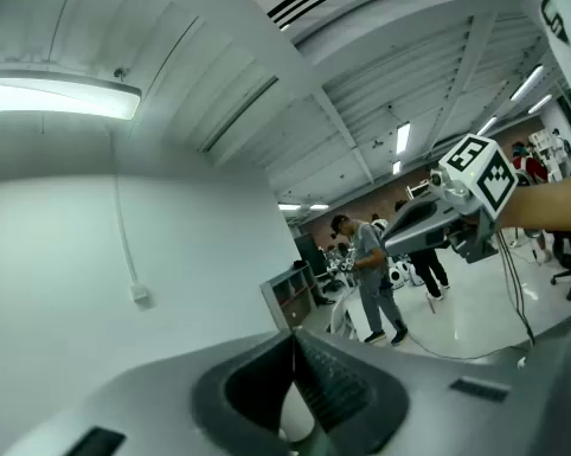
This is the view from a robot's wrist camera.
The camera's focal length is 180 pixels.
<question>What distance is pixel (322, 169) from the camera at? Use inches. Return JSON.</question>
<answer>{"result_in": 144.0}</answer>
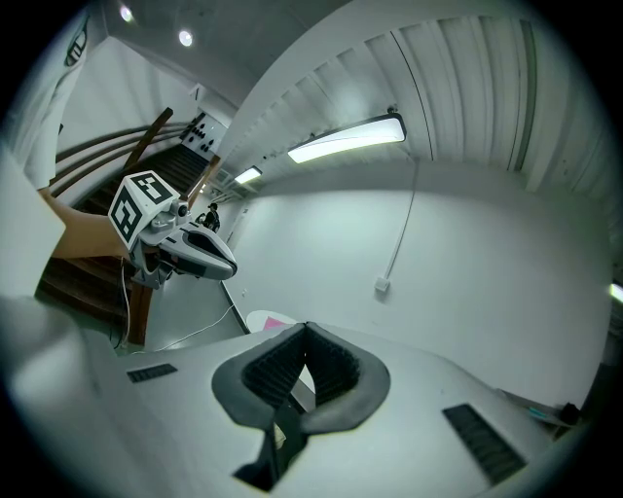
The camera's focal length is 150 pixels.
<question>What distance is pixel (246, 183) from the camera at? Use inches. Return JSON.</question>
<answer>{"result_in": 126.0}</answer>
